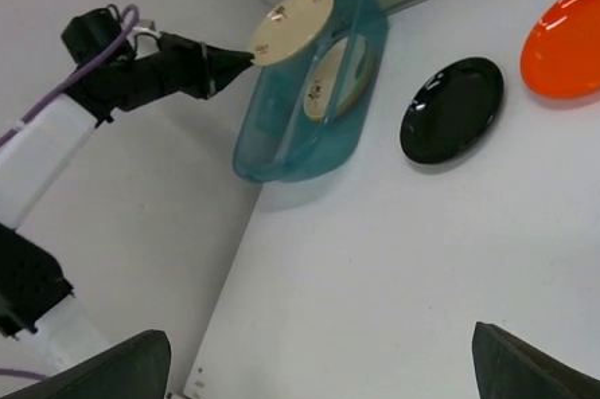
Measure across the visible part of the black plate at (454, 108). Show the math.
Actual size: about 14.8 cm
Opposite edges: (407, 155), (497, 66)
Size in pixels = sqrt((497 - 407)^2 + (155 - 66)^2) = 127 px
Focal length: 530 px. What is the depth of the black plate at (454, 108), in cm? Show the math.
Depth = focal length * actual size / size in pixels = 530 * 14.8 / 127 = 61.8 cm
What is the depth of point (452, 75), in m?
0.681
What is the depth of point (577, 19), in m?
0.572
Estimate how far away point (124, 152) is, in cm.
84.6
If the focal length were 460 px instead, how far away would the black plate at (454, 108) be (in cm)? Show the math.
Depth = focal length * actual size / size in pixels = 460 * 14.8 / 127 = 53.6 cm
